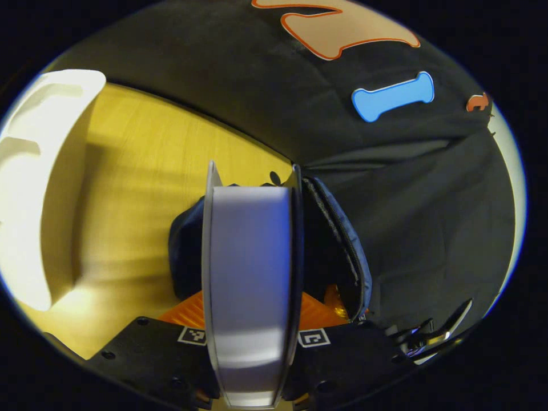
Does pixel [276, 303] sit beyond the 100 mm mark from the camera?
No.

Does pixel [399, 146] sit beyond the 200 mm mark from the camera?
Yes.

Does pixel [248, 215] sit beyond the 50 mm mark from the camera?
Yes.

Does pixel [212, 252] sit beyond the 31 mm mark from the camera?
Yes.

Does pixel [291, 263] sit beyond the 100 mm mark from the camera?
No.

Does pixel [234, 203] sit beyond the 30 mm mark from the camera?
Yes.

